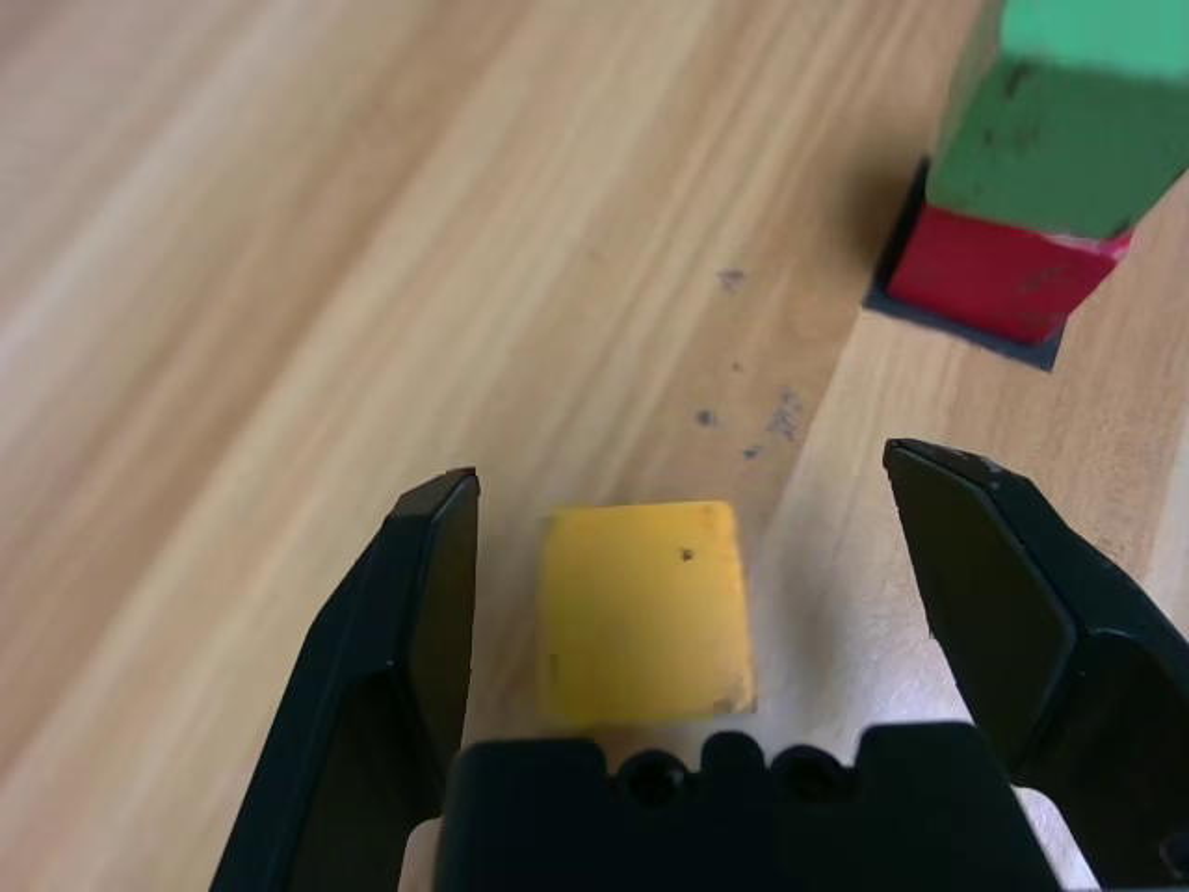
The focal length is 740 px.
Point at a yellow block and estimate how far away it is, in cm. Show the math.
Position in the image: (647, 612)
Opposite edges: (636, 507), (647, 726)
Size in the image = sqrt((647 - 636)^2 + (726 - 507)^2) = 219 px
Real size ≈ 4.0 cm
Distance from the camera = focal length * real size / size in the image = 740 * 4.0 / 219 = 13.5 cm
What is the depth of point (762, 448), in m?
0.184
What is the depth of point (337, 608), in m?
0.087
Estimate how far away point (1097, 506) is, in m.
0.171
